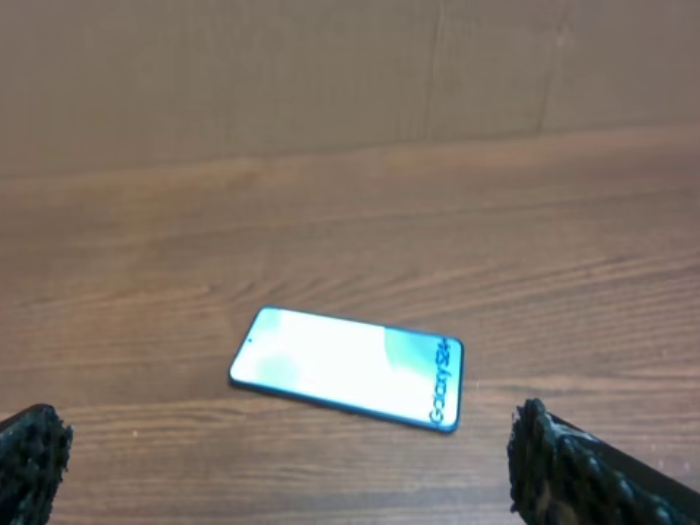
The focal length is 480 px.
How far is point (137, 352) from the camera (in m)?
0.37
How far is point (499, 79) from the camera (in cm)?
56.7
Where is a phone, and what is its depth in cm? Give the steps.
Position in the image: (375, 371)
Edge pixels: (243, 340), (460, 387)
Apparent span = sqrt((460 - 243)**2 + (387 - 340)**2) = 222 px
True span ~ 15.6 cm
Depth = focal length * true span / apparent span = 480 * 15.6 / 222 = 33.7 cm
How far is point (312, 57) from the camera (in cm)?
54.9
